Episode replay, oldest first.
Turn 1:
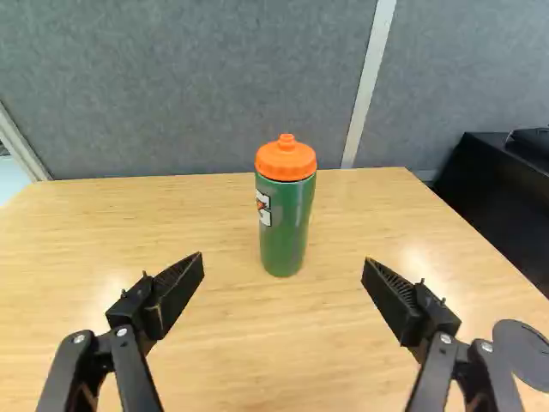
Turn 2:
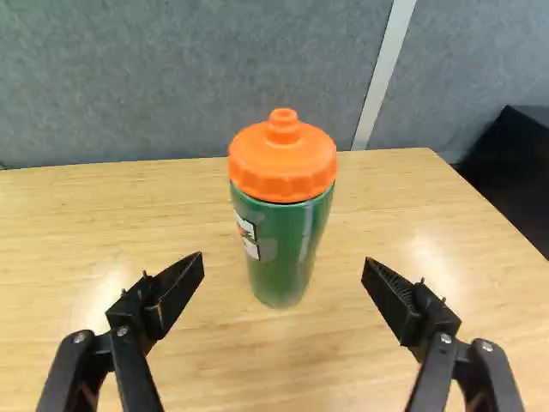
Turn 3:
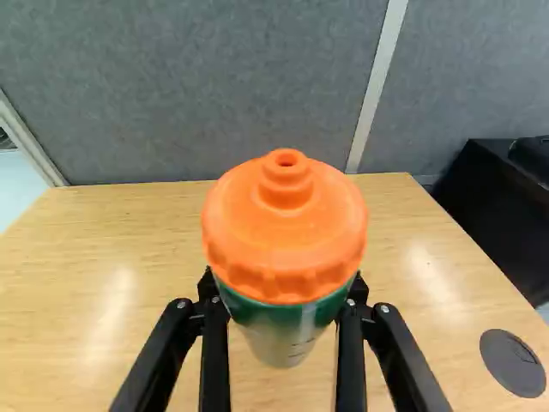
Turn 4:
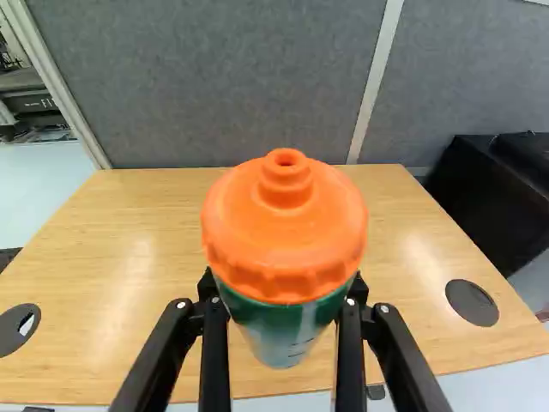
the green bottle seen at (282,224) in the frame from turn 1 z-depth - 25.1cm
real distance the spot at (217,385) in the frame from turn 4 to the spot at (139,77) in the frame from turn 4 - 70.5cm
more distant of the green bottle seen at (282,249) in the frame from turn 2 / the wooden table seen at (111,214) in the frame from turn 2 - the wooden table
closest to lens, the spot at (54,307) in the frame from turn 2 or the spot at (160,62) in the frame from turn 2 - the spot at (54,307) in the frame from turn 2
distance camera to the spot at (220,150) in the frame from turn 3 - 56.5cm
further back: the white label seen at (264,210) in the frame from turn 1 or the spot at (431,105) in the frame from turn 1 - the spot at (431,105) in the frame from turn 1
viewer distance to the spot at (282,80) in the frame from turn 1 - 47.3cm
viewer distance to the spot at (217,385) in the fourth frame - 8.1cm
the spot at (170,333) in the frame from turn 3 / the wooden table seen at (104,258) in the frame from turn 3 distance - 41.0cm
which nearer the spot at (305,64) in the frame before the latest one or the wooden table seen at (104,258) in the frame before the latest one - the wooden table seen at (104,258) in the frame before the latest one
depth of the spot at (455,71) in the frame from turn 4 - 58.0cm
